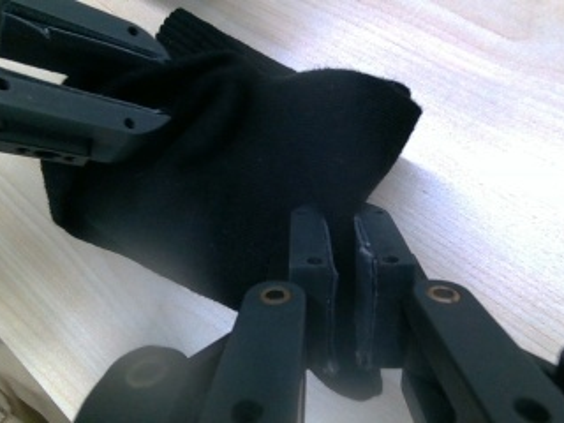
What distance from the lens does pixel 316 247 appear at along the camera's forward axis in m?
0.079

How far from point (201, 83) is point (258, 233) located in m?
0.049

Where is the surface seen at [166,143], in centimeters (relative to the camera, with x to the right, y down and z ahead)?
(-3.6, -2.1, 12.2)

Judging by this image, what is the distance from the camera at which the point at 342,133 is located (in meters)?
0.095

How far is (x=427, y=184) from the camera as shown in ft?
0.444

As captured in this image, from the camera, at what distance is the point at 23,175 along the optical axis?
203 millimetres

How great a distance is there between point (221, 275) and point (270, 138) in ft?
0.133

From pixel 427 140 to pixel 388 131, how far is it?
5.2cm

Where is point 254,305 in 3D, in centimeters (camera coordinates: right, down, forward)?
(-0.4, 1.6, 6.5)

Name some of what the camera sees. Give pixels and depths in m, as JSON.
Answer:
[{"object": "sock", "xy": [240, 150], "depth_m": 0.113}]

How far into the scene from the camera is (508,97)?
0.128 m

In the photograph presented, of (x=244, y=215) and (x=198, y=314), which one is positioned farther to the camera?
(x=198, y=314)

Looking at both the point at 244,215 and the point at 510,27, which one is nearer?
the point at 244,215

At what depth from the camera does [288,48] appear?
0.518 feet

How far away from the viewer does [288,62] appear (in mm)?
157

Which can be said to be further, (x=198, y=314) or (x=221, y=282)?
(x=198, y=314)

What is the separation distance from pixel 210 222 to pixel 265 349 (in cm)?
6.0

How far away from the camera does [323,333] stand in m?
0.075
